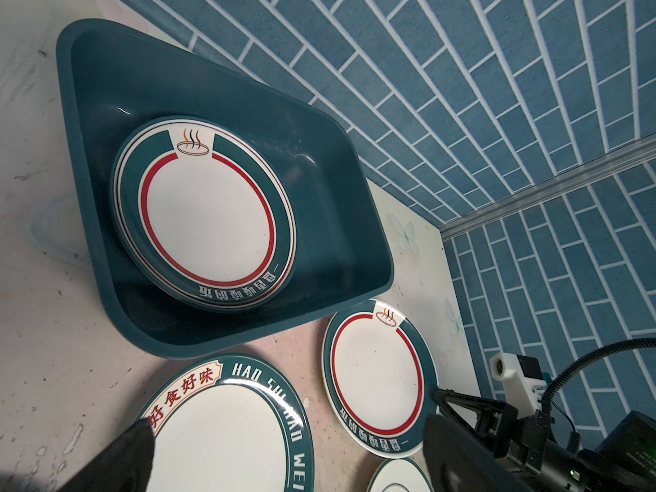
Prompt: Toward which side of the frame must the dark teal plastic bin at (130, 79) be moved to get to the teal-rimmed plate at (378, 364)? Say left or right.
Response: Right

Prompt: quick one: does the matching plate at (203, 219) move right or left to get to the teal-rimmed plate at (378, 364)?
Response: Right

Prompt: Is the teal-rimmed plate at (378, 364) farther from the camera or closer to it than the dark teal plastic bin at (130, 79)?
Response: Farther

